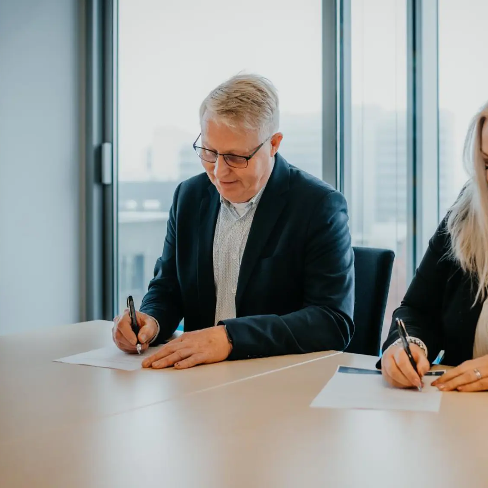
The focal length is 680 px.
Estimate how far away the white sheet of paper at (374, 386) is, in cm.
129.9
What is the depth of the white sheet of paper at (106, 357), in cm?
162.4
